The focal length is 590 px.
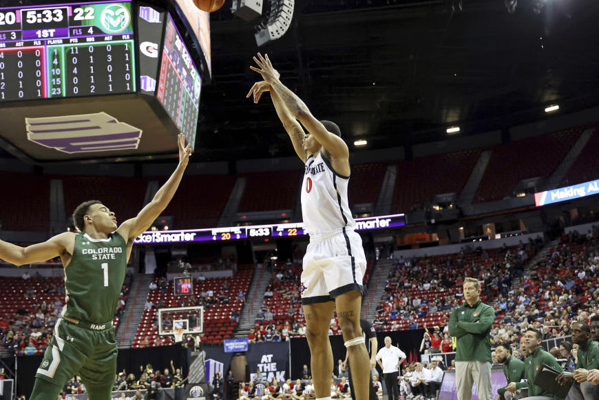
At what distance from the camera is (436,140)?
1273 inches

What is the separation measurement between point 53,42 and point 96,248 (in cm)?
649

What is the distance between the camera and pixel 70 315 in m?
3.76

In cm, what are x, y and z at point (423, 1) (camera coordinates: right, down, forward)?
(384, -611, 1814)

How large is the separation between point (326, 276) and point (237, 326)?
21.7 meters

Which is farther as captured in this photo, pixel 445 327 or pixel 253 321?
pixel 253 321

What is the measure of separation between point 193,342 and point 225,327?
3.88 m

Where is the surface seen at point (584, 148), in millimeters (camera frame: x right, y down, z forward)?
(13324, -2394, 27422)

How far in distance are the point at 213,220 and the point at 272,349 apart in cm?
1133

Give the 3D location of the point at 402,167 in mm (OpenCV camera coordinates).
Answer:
(5639, -1754, 32237)

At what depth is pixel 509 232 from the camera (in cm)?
3003

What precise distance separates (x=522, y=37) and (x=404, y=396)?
13.0m

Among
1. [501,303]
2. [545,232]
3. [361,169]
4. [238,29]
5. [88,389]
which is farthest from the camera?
[361,169]

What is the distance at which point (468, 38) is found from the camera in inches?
807

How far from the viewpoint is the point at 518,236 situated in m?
28.4

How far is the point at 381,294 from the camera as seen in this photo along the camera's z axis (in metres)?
27.1

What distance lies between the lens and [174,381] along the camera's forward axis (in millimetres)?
19410

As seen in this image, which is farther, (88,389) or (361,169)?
(361,169)

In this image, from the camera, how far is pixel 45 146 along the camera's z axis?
11.5 meters

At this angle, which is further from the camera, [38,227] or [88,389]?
[38,227]

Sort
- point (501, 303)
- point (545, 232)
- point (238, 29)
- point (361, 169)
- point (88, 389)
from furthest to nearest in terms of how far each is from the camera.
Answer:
point (361, 169) > point (545, 232) > point (501, 303) > point (238, 29) > point (88, 389)

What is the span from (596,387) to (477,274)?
21557 mm

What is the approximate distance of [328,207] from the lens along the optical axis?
427cm
